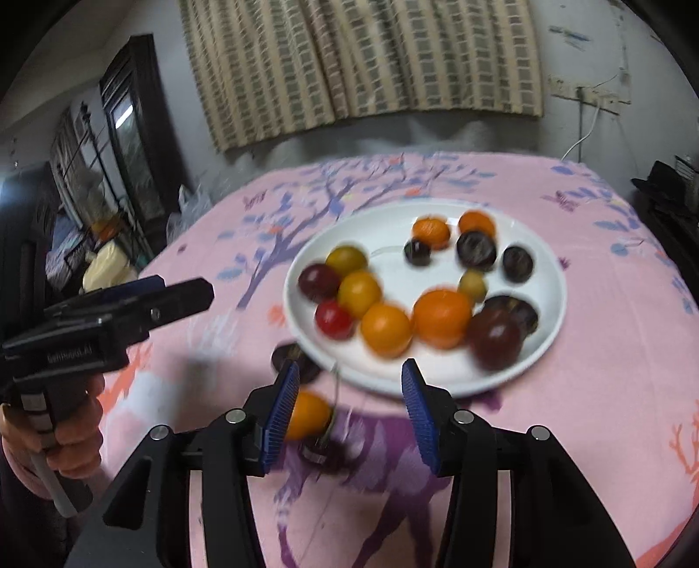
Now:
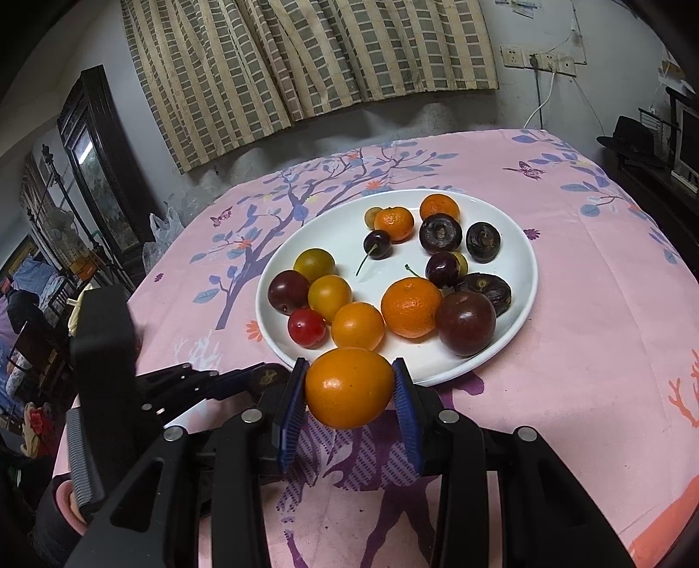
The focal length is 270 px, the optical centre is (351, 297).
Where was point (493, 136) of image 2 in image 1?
[533, 162]
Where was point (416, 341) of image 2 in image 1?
[443, 350]
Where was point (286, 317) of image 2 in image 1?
[314, 307]
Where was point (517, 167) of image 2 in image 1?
[554, 196]
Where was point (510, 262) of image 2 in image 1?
[540, 288]
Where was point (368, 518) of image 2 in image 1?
[367, 521]
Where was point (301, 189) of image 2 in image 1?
[339, 185]
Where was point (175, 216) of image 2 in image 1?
[205, 193]
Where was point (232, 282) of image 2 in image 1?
[259, 264]
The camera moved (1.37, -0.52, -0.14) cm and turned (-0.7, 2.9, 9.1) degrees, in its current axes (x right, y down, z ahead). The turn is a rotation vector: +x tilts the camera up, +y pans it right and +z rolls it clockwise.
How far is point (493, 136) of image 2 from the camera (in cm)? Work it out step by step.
In image 1: (533, 162)
Lens distortion: too large to triangulate
Depth by eye ≈ 44.8 cm
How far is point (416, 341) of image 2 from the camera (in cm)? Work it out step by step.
In image 1: (443, 350)
Lens distortion: small
Corrected for the turn = (443, 350) rotated by (0.7, -2.9, -9.1) degrees = (435, 332)
Parallax in x = 435 − 416 = 19 px
Pixels from centre = 435 − 351 = 84 px
Depth = (focal length × move right − pixels from centre × move ahead) / parallax = (270 × 1.37 − 84 × (-0.14)) / 19 = (369.9 − (-11.76)) / 19 = 381.66 / 19 = 20.1 cm
